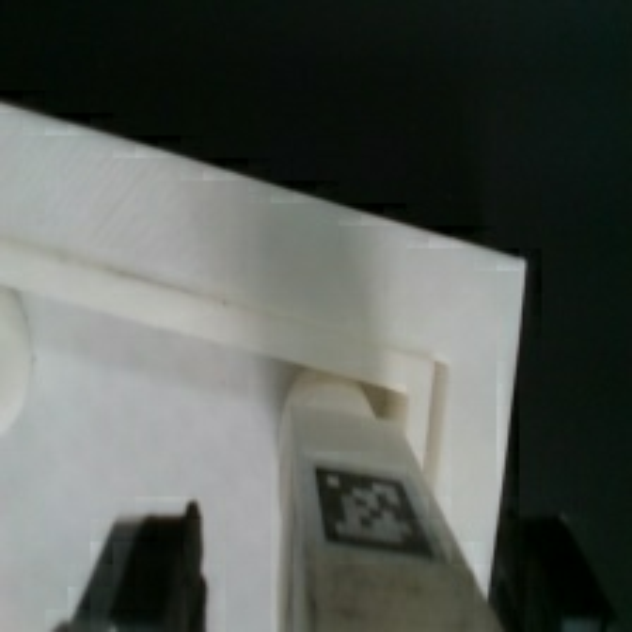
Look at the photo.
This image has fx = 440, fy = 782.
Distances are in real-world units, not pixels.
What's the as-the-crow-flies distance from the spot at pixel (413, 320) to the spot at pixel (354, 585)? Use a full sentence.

The spot at pixel (413, 320) and the spot at pixel (354, 585) sit about 2.5 inches from each other.

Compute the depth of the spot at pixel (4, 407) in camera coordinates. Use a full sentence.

From the viewpoint of this photo, the spot at pixel (4, 407) is 5.6 inches away.

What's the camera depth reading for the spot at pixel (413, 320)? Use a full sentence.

The distance from the camera to the spot at pixel (413, 320) is 5.0 inches.

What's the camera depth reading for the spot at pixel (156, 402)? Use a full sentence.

From where the picture was taken, the spot at pixel (156, 402) is about 5.9 inches away.

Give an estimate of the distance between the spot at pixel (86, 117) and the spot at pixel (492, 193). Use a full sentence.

Between the spot at pixel (86, 117) and the spot at pixel (492, 193), the distance is 5.3 inches.

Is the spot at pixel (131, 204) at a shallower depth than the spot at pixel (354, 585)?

no

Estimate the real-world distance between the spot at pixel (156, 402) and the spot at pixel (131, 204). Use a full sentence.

The distance from the spot at pixel (156, 402) to the spot at pixel (131, 204) is 1.8 inches.

